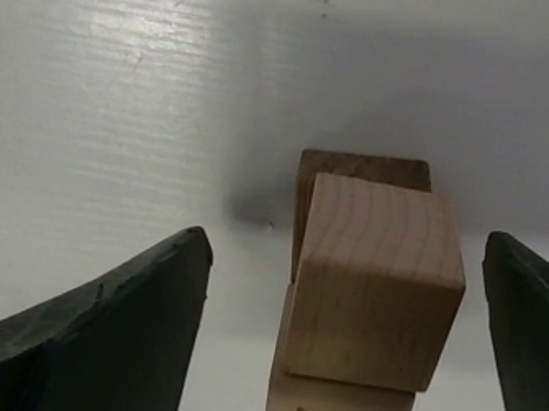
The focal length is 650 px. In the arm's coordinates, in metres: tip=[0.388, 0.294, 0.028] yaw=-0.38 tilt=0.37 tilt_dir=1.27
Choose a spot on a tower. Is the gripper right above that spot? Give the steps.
Tower: at (371, 285)
Spot straight below the gripper: (344, 246)
Gap right in the image ≈ 0.008 m
Gap up in the image ≈ 0.014 m, after correcting for the viewing angle (in raw pixels, the point is below the landing spot)
Image right, in the arm's axes = (cos(yaw), sin(yaw)) = (cos(-0.38), sin(-0.38)) = (0.929, -0.371)
Image up, in the arm's axes = (-sin(yaw), cos(yaw)) = (0.371, 0.929)
Move = gap right × image right + gap up × image up = 0.008 × (0.929, -0.371) + 0.014 × (0.371, 0.929) = (0.013, 0.010) m
Target = tip + move = (0.388, 0.294) + (0.013, 0.010) = (0.401, 0.304) m
Distance to move = √(0.013² + 0.010²) = 0.016 m
Lined up (within 0.02 m)? 0.016 < 0.02, so yes
